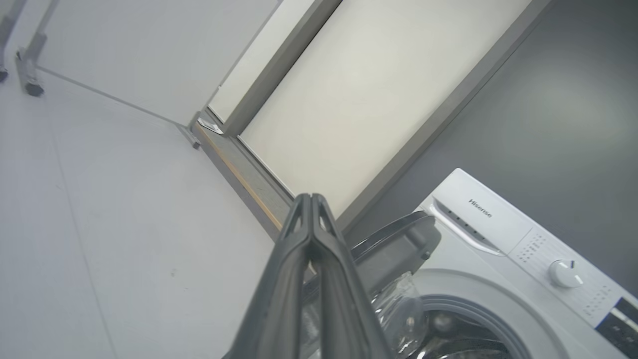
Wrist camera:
How far should the jaws open to grab the white knob @ (563, 272)?
5.6 centimetres
Checking: how far is the white knob @ (563, 272) from my camera right now?
46.5 centimetres
